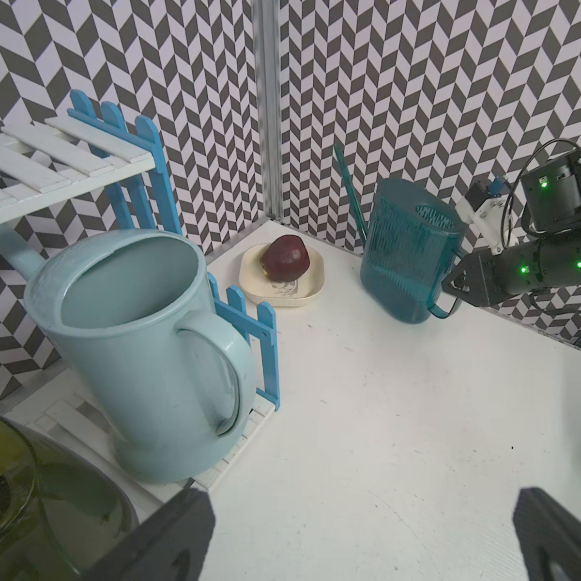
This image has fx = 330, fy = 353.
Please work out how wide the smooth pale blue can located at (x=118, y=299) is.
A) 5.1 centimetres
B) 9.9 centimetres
B
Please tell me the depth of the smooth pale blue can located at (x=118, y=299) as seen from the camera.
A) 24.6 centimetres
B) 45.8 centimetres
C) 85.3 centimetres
A
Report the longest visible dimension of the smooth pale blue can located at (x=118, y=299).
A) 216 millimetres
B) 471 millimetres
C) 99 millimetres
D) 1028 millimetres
A
